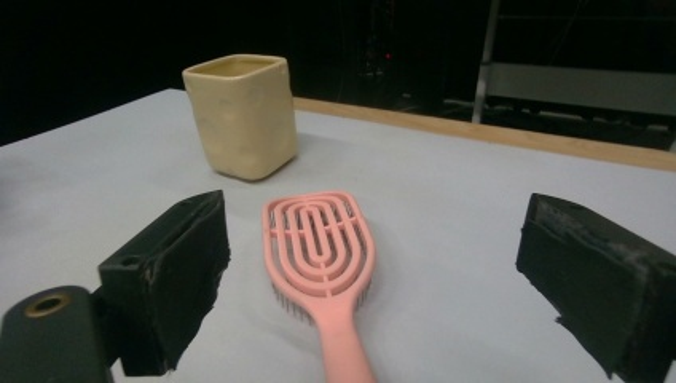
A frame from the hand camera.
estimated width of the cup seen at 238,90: 0.100 metres
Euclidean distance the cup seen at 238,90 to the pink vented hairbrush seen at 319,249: 0.165 metres
